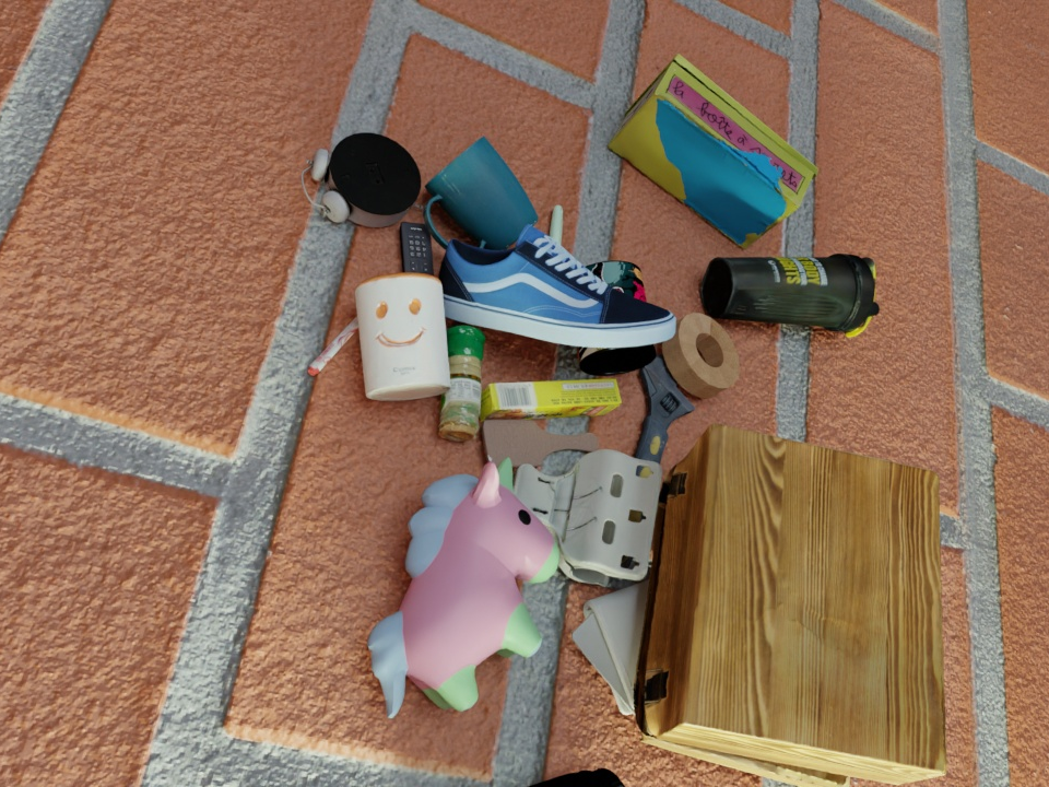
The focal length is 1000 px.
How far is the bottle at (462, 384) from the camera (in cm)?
98.5
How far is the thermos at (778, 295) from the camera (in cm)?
119.9
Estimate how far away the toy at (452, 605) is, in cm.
88.0
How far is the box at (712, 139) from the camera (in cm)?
119.5
